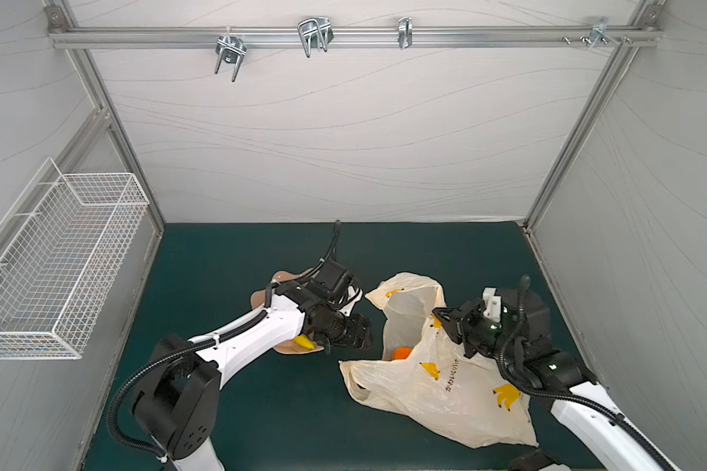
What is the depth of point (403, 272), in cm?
86.8
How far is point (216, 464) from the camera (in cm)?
62.7
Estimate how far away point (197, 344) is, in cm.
49.0
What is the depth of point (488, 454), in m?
0.80
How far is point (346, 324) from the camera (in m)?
0.76
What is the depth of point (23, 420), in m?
0.70
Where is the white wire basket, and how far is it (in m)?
(41, 282), 0.702 m
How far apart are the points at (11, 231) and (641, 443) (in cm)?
98.1
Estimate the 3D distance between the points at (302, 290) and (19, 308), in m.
0.48
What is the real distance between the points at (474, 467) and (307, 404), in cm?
37.3
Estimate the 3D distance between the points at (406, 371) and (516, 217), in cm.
81.7
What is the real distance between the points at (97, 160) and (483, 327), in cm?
95.1
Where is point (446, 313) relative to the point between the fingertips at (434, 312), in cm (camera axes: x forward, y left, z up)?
-2.1, -1.8, 0.2
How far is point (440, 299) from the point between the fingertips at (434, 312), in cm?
2.9
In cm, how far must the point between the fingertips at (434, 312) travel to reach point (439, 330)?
4.9
